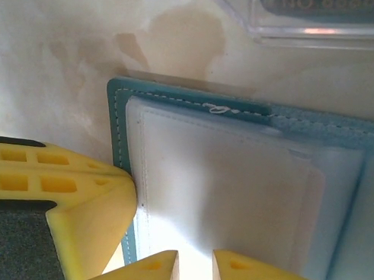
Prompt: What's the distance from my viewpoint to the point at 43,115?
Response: 14.0 cm

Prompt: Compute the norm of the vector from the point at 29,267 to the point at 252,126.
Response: 6.8 cm

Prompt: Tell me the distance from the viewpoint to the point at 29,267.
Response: 7.6 cm

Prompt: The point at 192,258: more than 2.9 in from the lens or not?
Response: yes

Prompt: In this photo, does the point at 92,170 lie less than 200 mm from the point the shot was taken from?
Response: yes

